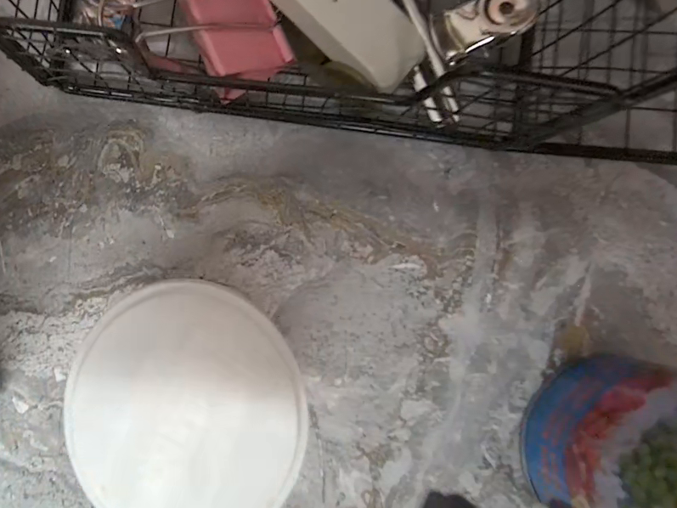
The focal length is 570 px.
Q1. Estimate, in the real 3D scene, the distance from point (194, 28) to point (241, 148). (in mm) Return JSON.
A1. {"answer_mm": 53}

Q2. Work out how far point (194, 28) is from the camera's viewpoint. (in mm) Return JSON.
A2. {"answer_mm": 190}

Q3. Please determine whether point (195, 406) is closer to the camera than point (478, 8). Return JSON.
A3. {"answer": true}

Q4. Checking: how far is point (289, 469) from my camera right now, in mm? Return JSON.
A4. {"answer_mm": 158}

